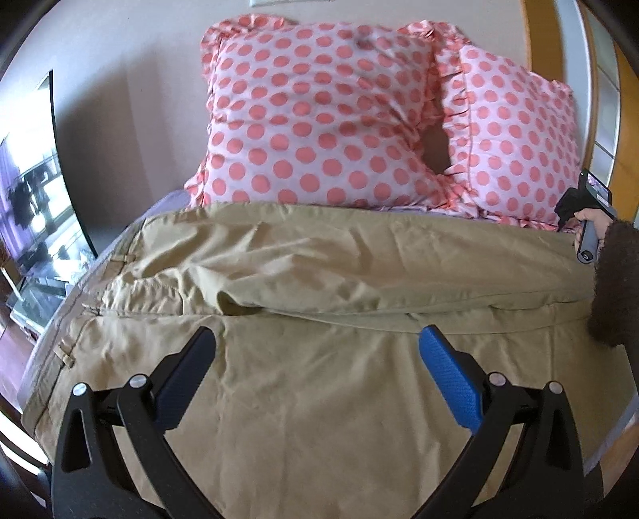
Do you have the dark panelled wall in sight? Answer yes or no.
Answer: no
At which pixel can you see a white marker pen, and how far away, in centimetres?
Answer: not in frame
